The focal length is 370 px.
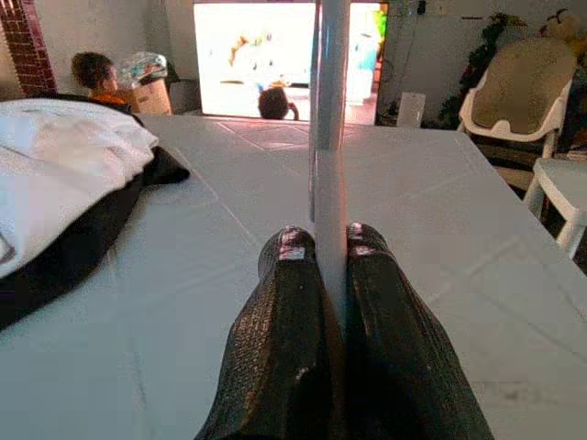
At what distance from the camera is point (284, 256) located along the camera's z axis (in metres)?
0.077

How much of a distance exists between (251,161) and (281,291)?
44.1cm

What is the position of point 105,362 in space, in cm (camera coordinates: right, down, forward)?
(-10.0, 7.8, 19.6)

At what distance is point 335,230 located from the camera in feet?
0.268

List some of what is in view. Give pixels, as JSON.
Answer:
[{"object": "hanger bar", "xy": [329, 137]}]

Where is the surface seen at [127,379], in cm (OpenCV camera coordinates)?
(-8.4, 8.3, 18.7)

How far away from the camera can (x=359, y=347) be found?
6.4 cm

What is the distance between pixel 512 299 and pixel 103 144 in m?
0.373

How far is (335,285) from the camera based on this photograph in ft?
0.248

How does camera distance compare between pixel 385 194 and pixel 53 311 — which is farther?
pixel 385 194

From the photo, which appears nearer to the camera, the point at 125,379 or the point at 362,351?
the point at 362,351

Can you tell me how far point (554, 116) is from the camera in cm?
145.6

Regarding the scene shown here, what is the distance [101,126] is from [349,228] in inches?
14.34

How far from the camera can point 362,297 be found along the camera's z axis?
66mm

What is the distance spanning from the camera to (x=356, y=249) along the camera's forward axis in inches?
3.11

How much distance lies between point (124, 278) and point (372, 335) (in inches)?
9.46

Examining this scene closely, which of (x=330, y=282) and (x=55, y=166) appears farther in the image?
(x=55, y=166)

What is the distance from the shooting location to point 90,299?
238mm
